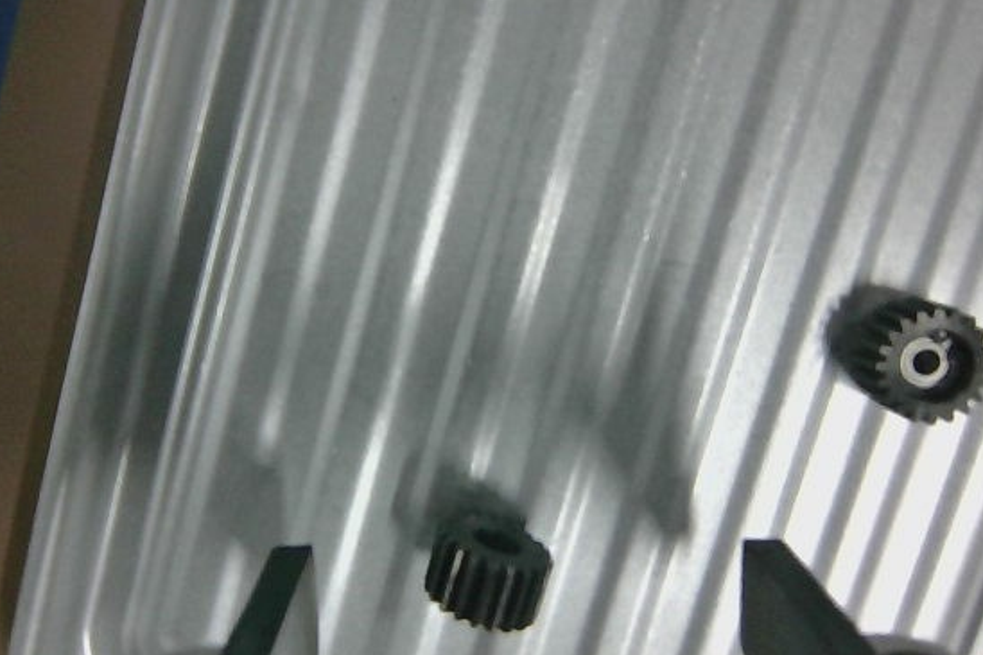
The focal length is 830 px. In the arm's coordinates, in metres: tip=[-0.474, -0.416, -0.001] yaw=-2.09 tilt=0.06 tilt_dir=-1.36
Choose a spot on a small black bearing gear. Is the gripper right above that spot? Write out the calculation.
Small black bearing gear: pixel (488, 569)
Going straight down, the gripper lands at: (524, 573)
Gap right in the picture ~ -0.008 m
Gap up in the picture ~ 0.008 m
Picture right, in the arm's axes = (cos(yaw), sin(yaw)) = (cos(-2.09), sin(-2.09)) = (-0.496, -0.868)
Picture up, in the arm's axes = (-sin(yaw), cos(yaw)) = (0.868, -0.496)
Move = gap right * picture right + gap up * picture up = -0.008 * (-0.496, -0.868) + 0.008 * (0.868, -0.496) = (0.011, 0.003) m
Goal = tip + move = (-0.474, -0.416) + (0.011, 0.003) = (-0.463, -0.413) m
Distance to move = sqrt(0.011**2 + 0.003**2) = 0.011 m
Lined up (within 0.02 m)? 0.011 < 0.02, so yes
